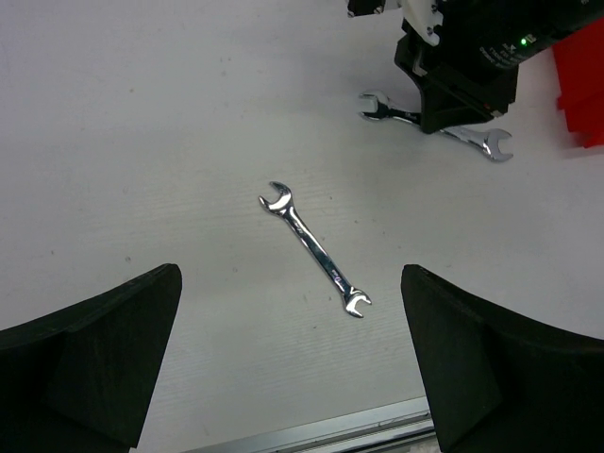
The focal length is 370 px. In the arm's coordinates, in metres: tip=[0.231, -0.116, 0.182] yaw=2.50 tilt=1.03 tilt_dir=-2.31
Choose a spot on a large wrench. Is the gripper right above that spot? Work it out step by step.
Large wrench: at (284, 208)
Going straight down, the gripper lands at: (266, 278)
Error right in the picture ≈ 0.016 m
Error up in the picture ≈ 0.064 m
Picture right, in the arm's axes = (cos(yaw), sin(yaw)) = (cos(2.50), sin(2.50)) = (-0.801, 0.598)
Picture up, in the arm's axes = (-sin(yaw), cos(yaw)) = (-0.598, -0.801)
Move = error right × picture right + error up × picture up = 0.016 × (-0.801, 0.598) + 0.064 × (-0.598, -0.801) = (-0.051, -0.042) m
Target = tip + move = (0.231, -0.116) + (-0.051, -0.042) = (0.180, -0.158) m
Distance to move = √((-0.051)² + (-0.042)²) = 0.066 m
Lined up (within 0.02 m)? 0.066 ≥ 0.02, so no
